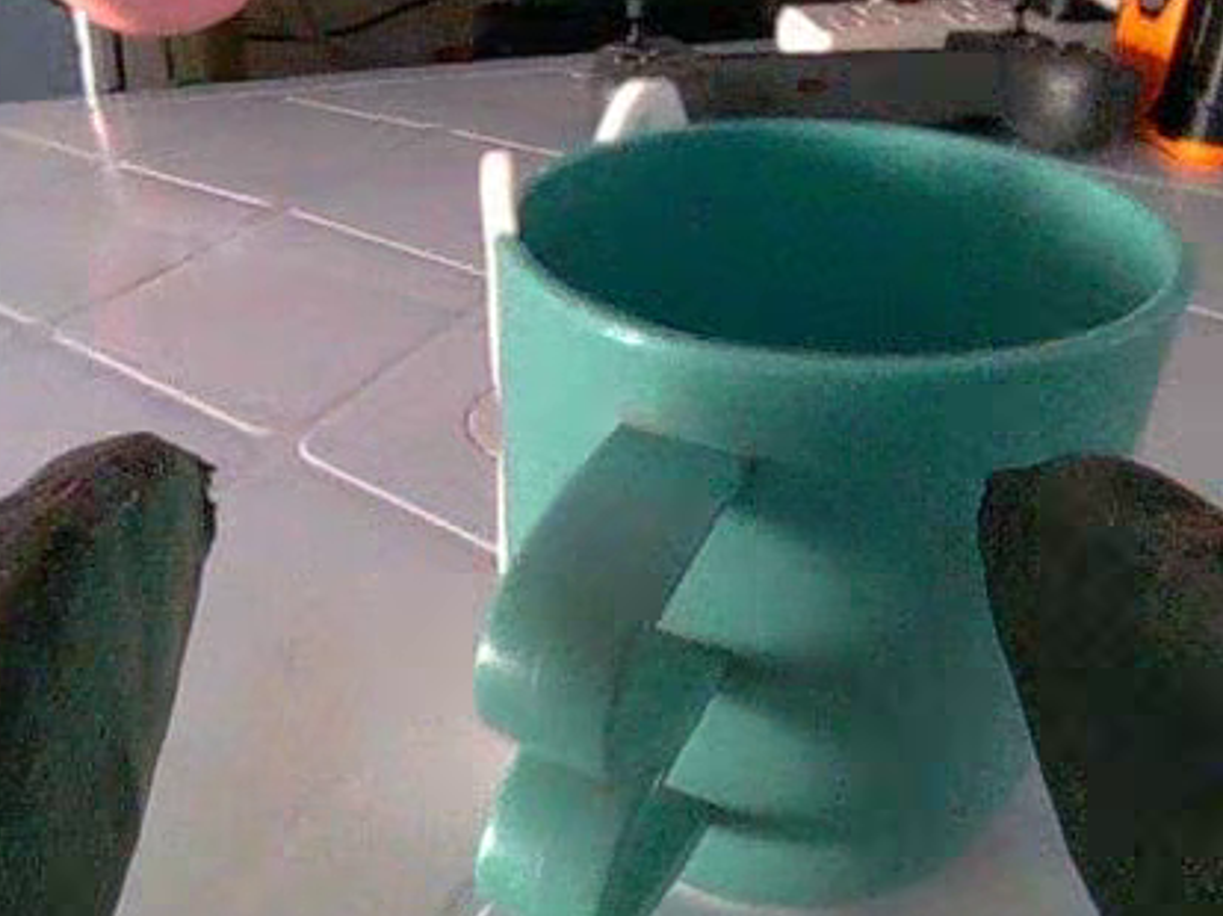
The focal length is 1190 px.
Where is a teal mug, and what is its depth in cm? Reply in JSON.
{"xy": [828, 521], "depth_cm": 12.8}
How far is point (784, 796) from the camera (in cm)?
15.3
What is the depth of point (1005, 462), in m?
0.124
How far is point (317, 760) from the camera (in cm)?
20.1
